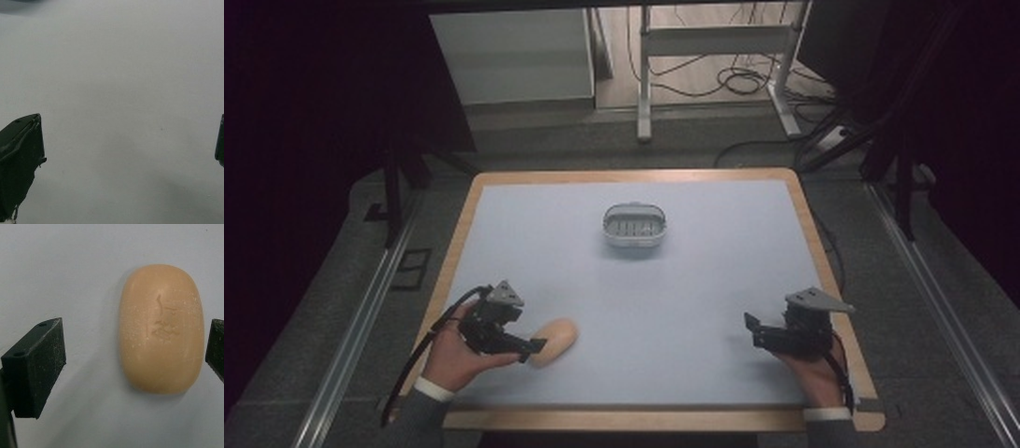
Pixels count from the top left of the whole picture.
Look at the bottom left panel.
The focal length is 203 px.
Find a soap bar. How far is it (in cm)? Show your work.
Pixel: (161, 329)
Edges: (161, 264), (161, 393)
Apparent span = 393 - 264 = 129 px
Physical span ≈ 8.9 cm
Depth = focal length · physical span / apparent span = 203 · 8.9 / 129 = 14.0 cm
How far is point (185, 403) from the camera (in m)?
0.143
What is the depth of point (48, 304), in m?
0.155
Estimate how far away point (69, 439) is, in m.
0.133
